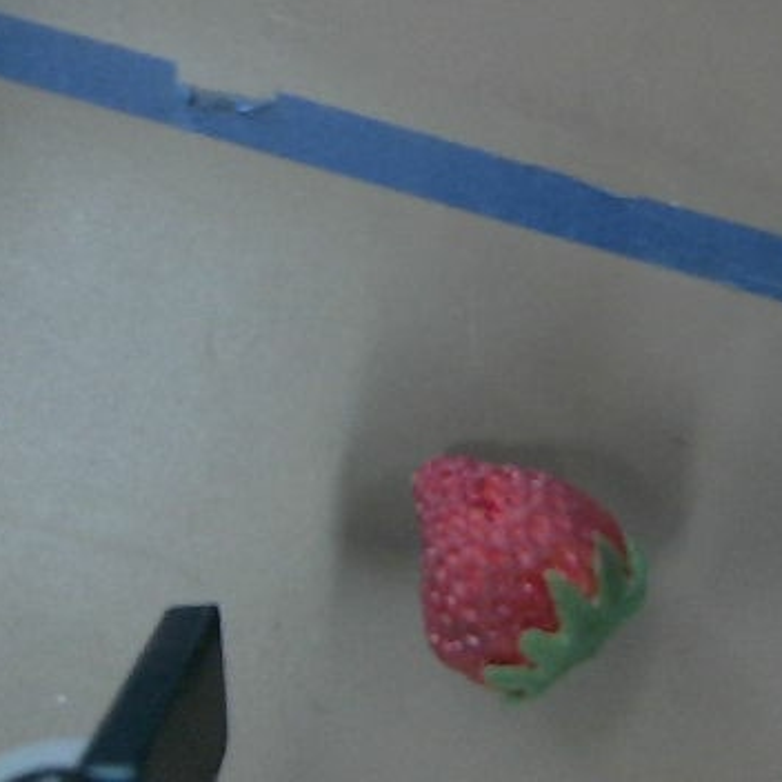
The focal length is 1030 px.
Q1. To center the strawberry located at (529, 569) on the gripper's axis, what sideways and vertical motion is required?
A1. 0.1 in to the left and 0.6 in up

